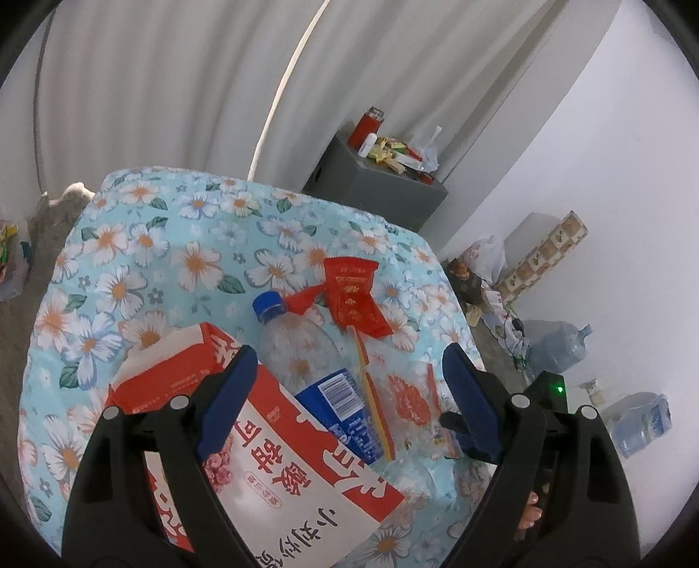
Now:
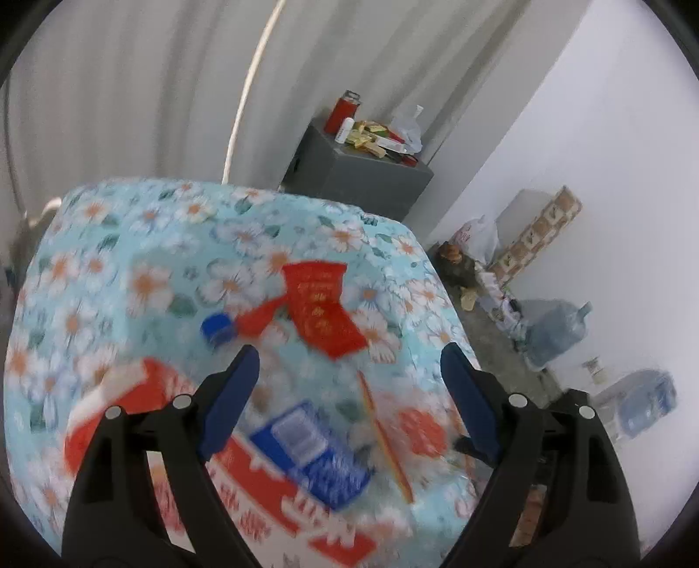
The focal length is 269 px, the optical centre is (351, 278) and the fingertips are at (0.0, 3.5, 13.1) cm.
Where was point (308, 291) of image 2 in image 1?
[344, 282]
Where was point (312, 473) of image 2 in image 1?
[349, 430]
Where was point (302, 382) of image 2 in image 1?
[336, 357]
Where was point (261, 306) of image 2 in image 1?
[302, 291]
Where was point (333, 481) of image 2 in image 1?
[367, 439]
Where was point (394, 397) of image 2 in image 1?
[411, 380]
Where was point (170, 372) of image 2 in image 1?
[226, 337]
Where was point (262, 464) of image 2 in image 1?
[307, 418]
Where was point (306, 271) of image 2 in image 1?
[343, 265]
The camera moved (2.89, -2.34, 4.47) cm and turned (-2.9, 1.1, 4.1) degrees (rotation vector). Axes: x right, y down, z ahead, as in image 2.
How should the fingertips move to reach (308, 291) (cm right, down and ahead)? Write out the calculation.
Match in image 1: (344, 282)
Lens distortion: small
Without the rotation = (344, 282) rotated by (2.9, -1.1, -4.1) degrees = (339, 269)
Parallax in x = 339 - 308 = 31 px
Pixels from centre = 339 - 351 = -12 px
Depth = (focal length * move right - pixels from centre * move ahead) / parallax = (269 * 2.89 - (-12) * 4.47) / 31 = (777.41 - (-53.64)) / 31 = 831.05 / 31 = 26.8 cm
Right of the camera = (x - centre x) * depth / focal length = (308 - 351) * 26.8 / 269 = -4.3 cm
Down from the camera = (y - centre y) * depth / focal length = (291 - 278) * 26.8 / 269 = 1.3 cm
From the fingertips = (right, down, depth) - fingertips = (-4.3, 1.3, 26.8) - (0.0, 3.5, 13.1) = (-4.3, -2.2, 13.7) cm
Between the fingers? no
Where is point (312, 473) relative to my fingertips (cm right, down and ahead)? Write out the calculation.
Match in image 1: (349, 430)
Lens distortion: too large to triangulate
Depth by eye ~ 13.5 cm
Right of the camera ~ -2.4 cm
Down from the camera ~ 12.3 cm
From the fingertips = (right, down, depth) - fingertips = (-2.4, 12.3, 13.5) - (0.0, 3.5, 13.1) = (-2.4, 8.8, 0.4) cm
Between the fingers? no
